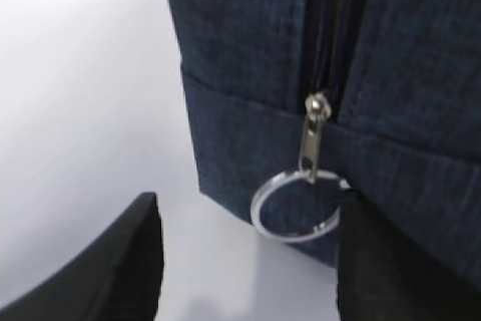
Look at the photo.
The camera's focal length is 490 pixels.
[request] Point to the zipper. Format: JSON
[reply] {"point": [329, 9]}
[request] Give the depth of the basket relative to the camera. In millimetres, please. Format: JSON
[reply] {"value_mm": null}
